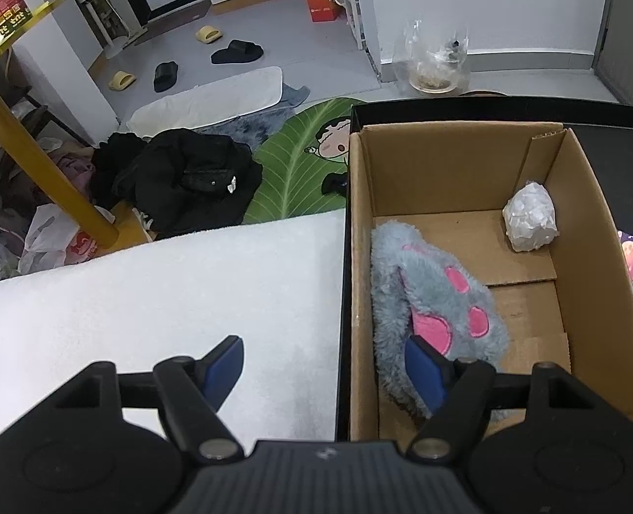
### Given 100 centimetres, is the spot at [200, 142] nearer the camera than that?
Yes

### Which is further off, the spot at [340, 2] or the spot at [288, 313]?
The spot at [340, 2]

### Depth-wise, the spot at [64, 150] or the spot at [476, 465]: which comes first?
The spot at [476, 465]

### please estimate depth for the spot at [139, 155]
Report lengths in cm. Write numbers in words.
Eighty-three centimetres

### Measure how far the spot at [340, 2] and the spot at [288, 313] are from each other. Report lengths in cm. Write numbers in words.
One hundred fifty-five centimetres

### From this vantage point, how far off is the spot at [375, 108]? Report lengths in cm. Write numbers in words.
Thirty-four centimetres

